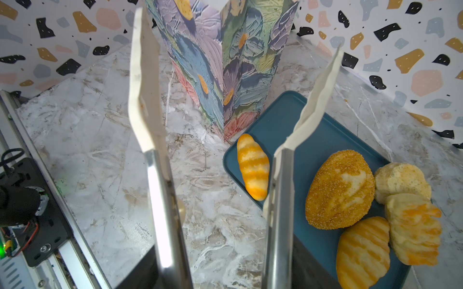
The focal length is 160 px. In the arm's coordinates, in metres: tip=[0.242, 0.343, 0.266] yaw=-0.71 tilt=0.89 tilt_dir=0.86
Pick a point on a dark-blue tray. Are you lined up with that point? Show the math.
Dark-blue tray: pixel (331, 139)
Where the gripper would land if lowered straight down: (225, 224)
Offset right in the picture ≈ 0.250 m
Offset up in the picture ≈ 0.171 m
Picture right, in the arm's axes = (cos(yaw), sin(yaw)) = (cos(-0.71), sin(-0.71)) = (0.758, -0.652)
Picture up, in the arm's axes = (-sin(yaw), cos(yaw)) = (0.652, 0.758)
Move = offset right × picture right + offset up × picture up = 0.250 × (0.758, -0.652) + 0.171 × (0.652, 0.758) = (0.301, -0.033) m
New position = tip + move = (0.242, 0.343) + (0.301, -0.033) = (0.543, 0.310) m
Length of the move = √(0.301² + (-0.033)²) = 0.303 m
Lined up (within 0.02 m)? 0.303 ≥ 0.02, so no
